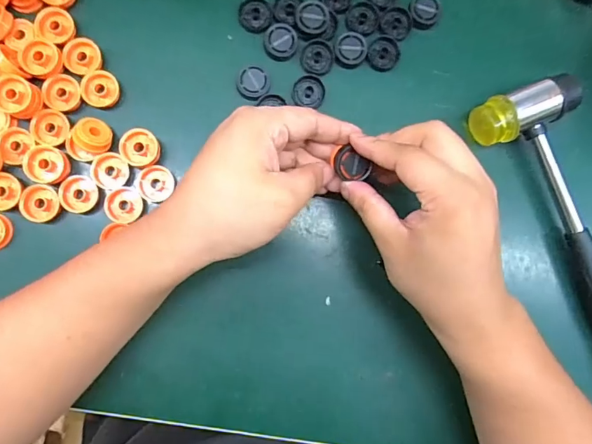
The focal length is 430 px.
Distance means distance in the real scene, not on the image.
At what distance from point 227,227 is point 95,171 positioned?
5.17 inches

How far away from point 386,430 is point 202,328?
0.512ft

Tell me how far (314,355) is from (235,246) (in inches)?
5.03

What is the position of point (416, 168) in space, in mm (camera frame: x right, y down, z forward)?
(68, -30, 243)

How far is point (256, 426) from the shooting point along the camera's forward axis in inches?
12.50

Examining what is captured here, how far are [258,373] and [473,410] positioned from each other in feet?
0.503

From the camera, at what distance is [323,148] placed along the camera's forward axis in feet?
0.962

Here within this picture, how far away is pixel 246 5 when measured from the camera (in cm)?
32.5

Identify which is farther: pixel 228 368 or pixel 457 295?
pixel 228 368

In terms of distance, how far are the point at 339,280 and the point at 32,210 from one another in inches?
8.82

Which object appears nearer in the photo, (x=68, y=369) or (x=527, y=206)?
(x=68, y=369)

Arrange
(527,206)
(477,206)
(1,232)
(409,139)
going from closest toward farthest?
(477,206) → (409,139) → (1,232) → (527,206)

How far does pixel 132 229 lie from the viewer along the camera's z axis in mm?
245

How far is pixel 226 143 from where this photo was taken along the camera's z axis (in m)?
0.241

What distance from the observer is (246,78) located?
32.0 cm

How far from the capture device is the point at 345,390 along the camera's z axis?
0.324 m

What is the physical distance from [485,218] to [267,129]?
0.132 m

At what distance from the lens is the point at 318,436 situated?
0.320 metres

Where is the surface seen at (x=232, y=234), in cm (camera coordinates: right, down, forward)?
(-3.5, 0.7, 23.8)

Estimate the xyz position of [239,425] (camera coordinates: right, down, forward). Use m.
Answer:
(-0.041, 0.149, 0.316)

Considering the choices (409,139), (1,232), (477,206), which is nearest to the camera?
(477,206)

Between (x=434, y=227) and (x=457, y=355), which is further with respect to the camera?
(x=457, y=355)

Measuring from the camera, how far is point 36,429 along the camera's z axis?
25.9 cm
